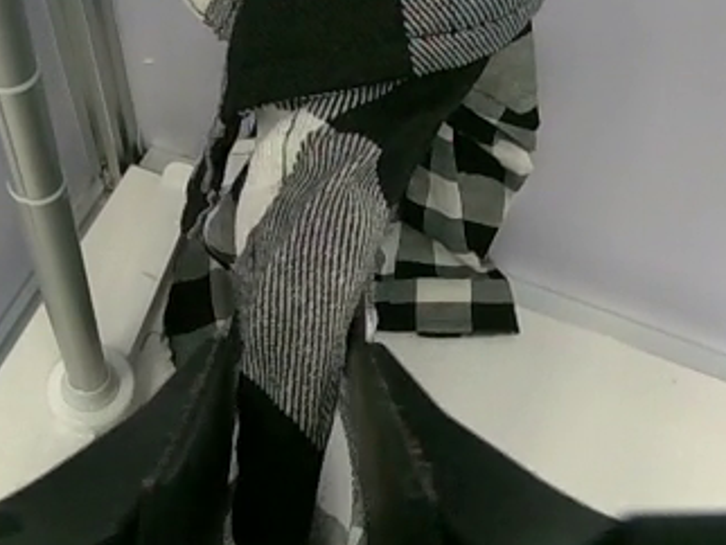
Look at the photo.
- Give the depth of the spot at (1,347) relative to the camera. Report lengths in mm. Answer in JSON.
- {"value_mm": 591}
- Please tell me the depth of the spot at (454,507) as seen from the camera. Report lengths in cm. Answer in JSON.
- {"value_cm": 8.0}
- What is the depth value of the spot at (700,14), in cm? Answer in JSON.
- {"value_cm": 42.1}
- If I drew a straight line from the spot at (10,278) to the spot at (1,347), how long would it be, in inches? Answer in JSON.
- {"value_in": 2.0}
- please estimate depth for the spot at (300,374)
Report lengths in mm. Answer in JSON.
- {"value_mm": 126}
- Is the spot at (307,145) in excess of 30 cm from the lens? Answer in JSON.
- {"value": false}
